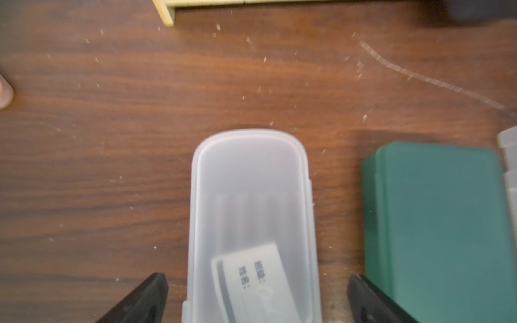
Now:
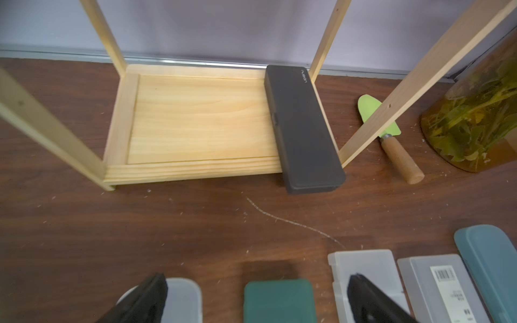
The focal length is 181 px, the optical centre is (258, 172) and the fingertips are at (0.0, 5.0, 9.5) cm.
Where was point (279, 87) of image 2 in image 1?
out of view
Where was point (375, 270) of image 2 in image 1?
out of view
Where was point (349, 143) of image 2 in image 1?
out of view
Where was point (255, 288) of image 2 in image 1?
[400, 150]
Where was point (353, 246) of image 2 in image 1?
out of view
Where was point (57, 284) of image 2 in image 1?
[121, 131]
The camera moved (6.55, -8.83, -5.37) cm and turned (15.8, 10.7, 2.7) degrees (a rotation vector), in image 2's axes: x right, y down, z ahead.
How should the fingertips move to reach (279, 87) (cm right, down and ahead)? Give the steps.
Match in image 1: out of view, so can't triangulate
Depth by eye ≈ 26.8 cm
Right of the camera ≈ 3.1 cm
Down from the camera ≈ -11.8 cm
Offset = (right, down, depth) − fingertips = (3.1, -11.8, 26.8) − (0.0, 5.0, 9.5) = (3.1, -16.8, 17.3) cm
Would the fingertips close on that exact spot? no
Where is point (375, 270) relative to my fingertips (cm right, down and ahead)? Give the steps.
Match in image 1: out of view, so can't triangulate
Depth by eye ≈ 20.5 cm
Right of the camera ≈ 13.3 cm
Down from the camera ≈ 10.4 cm
Offset = (right, down, depth) − fingertips = (13.3, 10.4, 20.5) − (0.0, 5.0, 9.5) = (13.3, 5.4, 11.0) cm
Would the fingertips close on that exact spot? no
